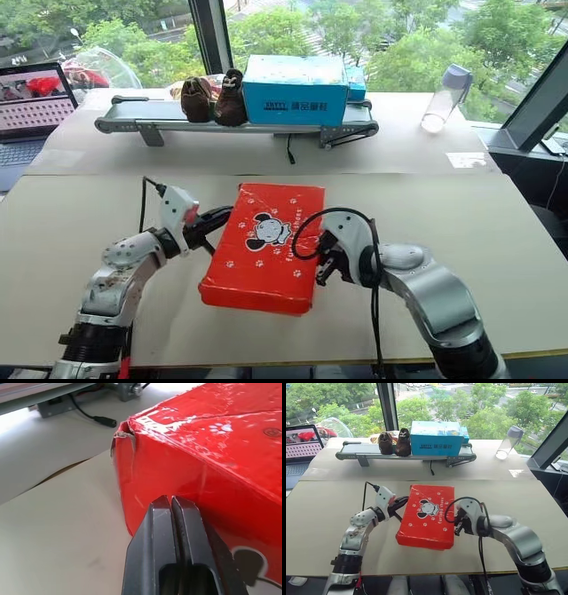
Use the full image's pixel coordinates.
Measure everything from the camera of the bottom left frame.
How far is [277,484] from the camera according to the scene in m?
0.071

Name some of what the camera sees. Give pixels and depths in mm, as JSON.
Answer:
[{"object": "red wall", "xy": [241, 487], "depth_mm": 75}]

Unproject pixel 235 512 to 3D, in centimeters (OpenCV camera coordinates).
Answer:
(3.5, 0.9, 7.9)

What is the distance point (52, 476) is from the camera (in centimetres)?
20.3

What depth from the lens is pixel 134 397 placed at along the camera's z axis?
13.86 inches

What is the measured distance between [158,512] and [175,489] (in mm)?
21

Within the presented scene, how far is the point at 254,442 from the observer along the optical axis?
0.290ft

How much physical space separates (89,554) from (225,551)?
0.303 feet

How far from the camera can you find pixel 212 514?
88 mm

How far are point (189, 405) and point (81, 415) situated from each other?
0.747 feet

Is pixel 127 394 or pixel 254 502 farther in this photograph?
pixel 127 394

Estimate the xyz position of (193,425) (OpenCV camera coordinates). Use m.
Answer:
(0.024, -0.029, 0.101)

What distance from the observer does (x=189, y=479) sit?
9.2 cm

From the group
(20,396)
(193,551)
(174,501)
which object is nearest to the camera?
(193,551)

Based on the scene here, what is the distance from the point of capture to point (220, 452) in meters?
0.085

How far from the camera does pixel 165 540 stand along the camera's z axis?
0.068 m

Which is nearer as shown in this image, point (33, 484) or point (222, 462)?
point (222, 462)

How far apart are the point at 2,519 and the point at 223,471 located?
158 millimetres
